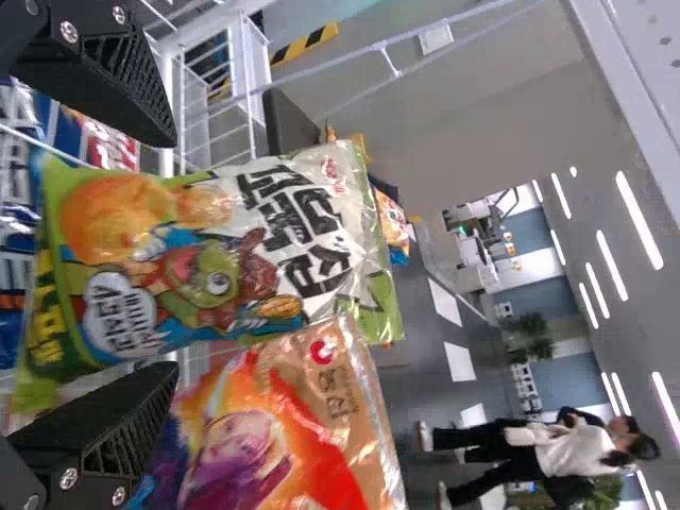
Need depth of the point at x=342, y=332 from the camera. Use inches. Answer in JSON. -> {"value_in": 9.3}
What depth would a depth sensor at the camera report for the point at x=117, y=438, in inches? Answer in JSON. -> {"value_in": 4.3}
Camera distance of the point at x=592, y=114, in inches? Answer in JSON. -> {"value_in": 58.8}
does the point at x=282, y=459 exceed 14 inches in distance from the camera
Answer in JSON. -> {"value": false}
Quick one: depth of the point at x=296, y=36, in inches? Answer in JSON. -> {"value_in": 73.8}
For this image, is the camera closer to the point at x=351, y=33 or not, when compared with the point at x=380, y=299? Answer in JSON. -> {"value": false}
